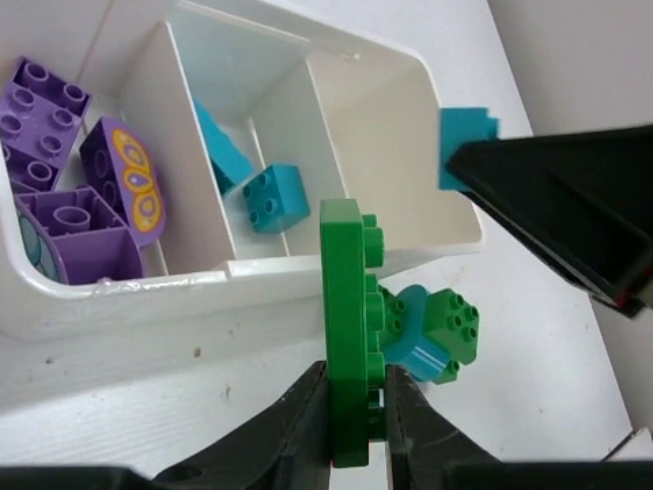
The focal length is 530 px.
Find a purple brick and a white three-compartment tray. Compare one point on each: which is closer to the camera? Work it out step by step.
Purple brick: pixel (117, 162), depth ≈ 24.2 cm
White three-compartment tray: pixel (308, 94), depth ≈ 31.0 cm
Compare the depths: 24.2 < 31.0
Closer: purple brick
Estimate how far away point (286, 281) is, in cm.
24.9
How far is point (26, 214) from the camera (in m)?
0.207
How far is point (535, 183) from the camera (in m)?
0.205
